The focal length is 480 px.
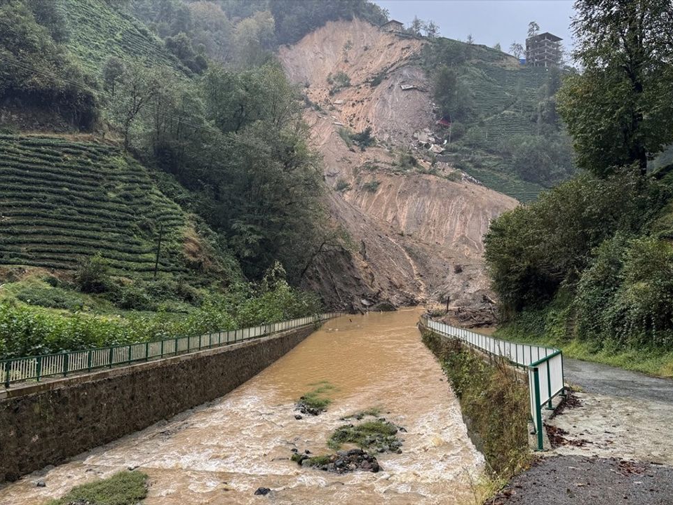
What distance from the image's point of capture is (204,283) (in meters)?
39.9

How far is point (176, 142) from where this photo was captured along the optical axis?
174 feet

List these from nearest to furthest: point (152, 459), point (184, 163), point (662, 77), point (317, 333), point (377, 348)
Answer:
point (152, 459) < point (662, 77) < point (377, 348) < point (317, 333) < point (184, 163)

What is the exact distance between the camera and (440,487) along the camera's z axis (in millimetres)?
9315

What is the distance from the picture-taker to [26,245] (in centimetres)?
3474

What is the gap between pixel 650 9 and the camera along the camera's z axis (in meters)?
22.7

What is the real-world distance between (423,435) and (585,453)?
6038mm

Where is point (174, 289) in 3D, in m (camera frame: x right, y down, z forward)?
(-11.95, 2.73, 35.82)

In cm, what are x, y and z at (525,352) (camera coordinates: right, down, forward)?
(485, 257, 1204)

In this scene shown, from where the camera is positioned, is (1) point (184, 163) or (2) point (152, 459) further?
(1) point (184, 163)

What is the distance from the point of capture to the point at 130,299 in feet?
104

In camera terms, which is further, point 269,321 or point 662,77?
point 269,321

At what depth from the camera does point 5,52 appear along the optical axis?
51158 mm

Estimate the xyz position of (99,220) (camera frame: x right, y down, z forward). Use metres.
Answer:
(-19.40, -2.62, 40.13)

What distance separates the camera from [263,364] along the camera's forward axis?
25.7 metres

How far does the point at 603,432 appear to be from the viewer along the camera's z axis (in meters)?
8.39

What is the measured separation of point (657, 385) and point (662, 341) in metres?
4.18

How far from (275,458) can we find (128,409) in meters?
4.93

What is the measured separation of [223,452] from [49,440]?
391cm

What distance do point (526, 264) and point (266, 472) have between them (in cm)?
2319

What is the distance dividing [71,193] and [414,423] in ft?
126

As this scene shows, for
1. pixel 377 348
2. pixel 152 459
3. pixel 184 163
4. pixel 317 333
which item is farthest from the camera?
pixel 184 163
